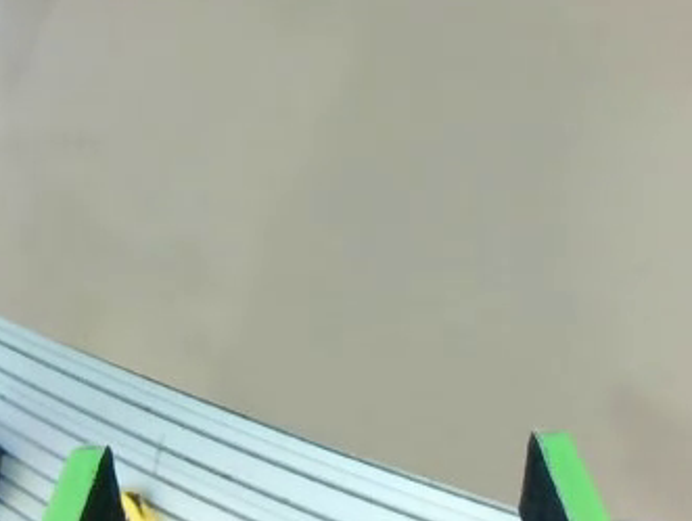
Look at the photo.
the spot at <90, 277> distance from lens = 22.4in
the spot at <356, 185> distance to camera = 18.9in
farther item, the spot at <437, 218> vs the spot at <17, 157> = the spot at <17, 157>
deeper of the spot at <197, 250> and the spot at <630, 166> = the spot at <197, 250>
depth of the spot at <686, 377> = 15.4in
